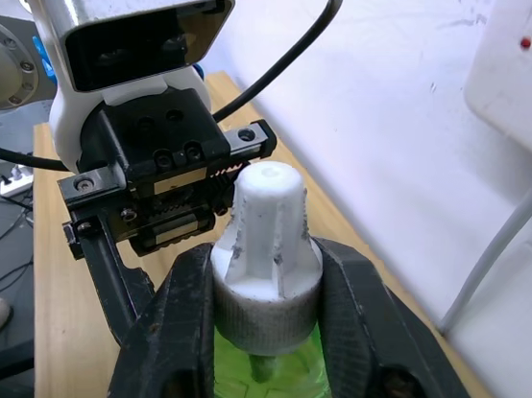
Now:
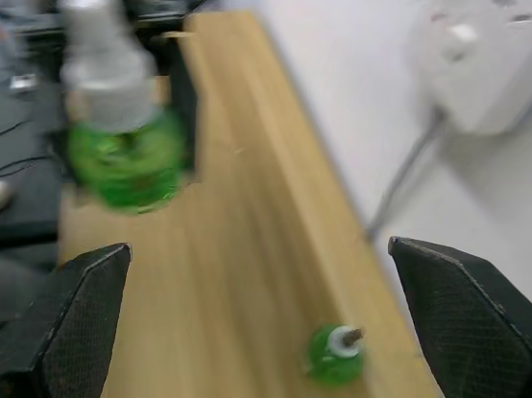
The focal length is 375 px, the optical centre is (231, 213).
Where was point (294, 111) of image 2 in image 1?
[318, 196]
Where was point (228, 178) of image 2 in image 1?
hidden
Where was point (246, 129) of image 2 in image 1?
hidden
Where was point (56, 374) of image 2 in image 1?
on the gripper
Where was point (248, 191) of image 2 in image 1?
hidden
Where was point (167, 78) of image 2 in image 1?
hidden
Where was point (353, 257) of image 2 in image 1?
hidden
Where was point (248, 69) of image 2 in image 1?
hidden
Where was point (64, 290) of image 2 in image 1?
on the gripper
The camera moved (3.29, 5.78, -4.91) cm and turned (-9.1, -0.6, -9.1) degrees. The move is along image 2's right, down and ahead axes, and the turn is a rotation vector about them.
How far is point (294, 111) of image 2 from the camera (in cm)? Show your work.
In image 1: (318, 196)
Lens distortion: small
Corrected for the turn = (318, 196) rotated by (9.1, 0.6, 9.1) degrees = (330, 150)
Disparity in y = 150 - 111 = 39 px
Pixels from centre = 150 - 213 = -63 px
Depth = (focal length · move down - pixels from centre · move ahead) / disparity = (375 · 5.78 - (-63) · (-4.91)) / 39 = (2167.5 - 309.33) / 39 = 1858.17 / 39 = 47.6 cm
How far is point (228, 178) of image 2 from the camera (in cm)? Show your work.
In image 1: hidden, so can't triangulate
Depth by eye ≈ 41.0 cm
